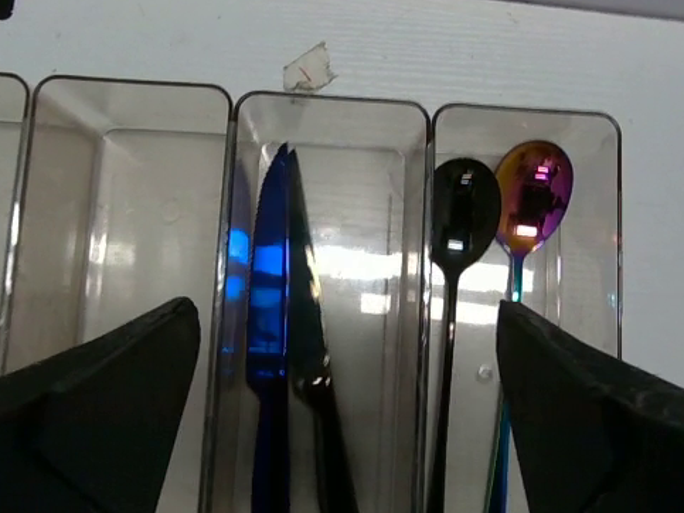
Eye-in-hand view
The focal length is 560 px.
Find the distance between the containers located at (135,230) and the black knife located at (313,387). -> ~11.5 cm
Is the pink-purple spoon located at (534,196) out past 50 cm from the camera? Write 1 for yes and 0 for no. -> 0
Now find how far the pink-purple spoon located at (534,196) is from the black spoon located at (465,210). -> ~3.3 cm
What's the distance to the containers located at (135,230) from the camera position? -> ~27.4 cm
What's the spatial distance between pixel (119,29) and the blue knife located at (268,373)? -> ~18.9 cm
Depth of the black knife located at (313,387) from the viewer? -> ~26.5 cm
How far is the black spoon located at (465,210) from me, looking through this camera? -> ~25.2 cm
